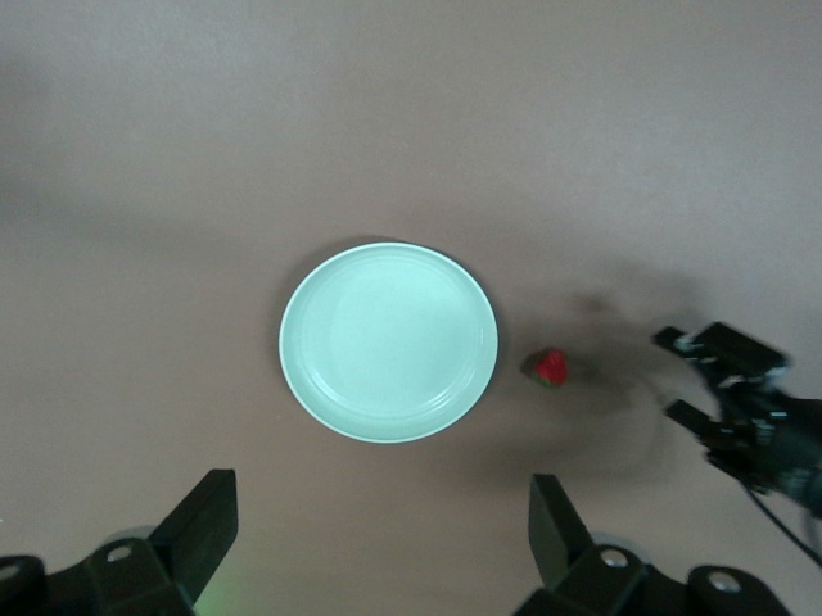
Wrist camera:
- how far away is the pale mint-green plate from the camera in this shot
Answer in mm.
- around 471mm
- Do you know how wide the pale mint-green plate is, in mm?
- around 199mm
